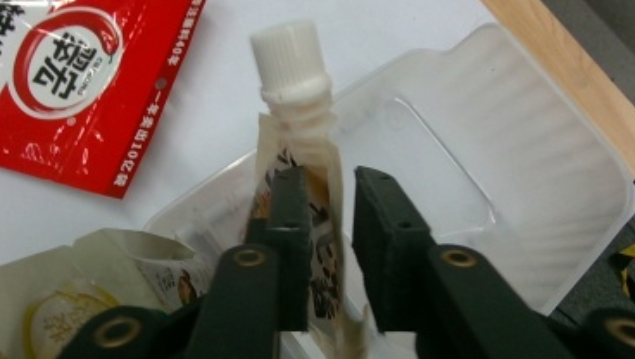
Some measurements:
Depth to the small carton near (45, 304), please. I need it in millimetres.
77 mm
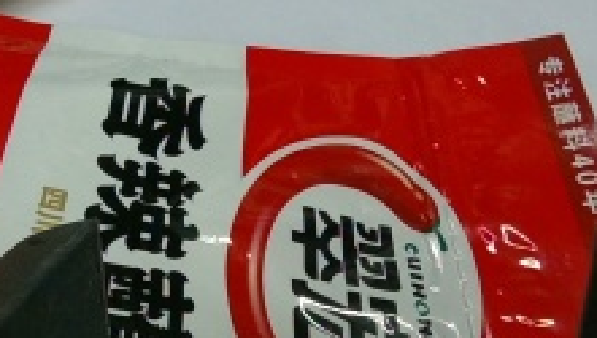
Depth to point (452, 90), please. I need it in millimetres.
184 mm
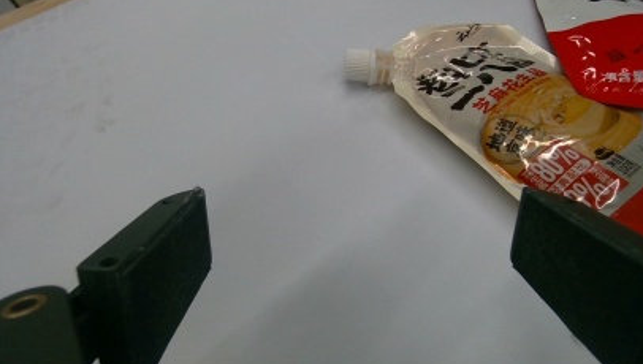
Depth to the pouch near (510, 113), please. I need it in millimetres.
155 mm
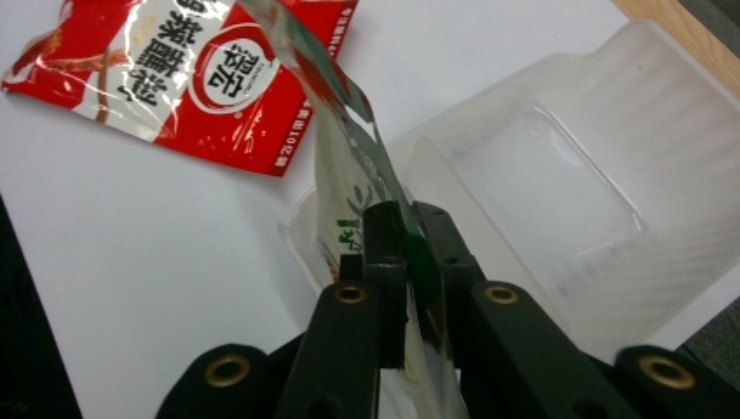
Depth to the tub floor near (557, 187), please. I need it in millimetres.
275 mm
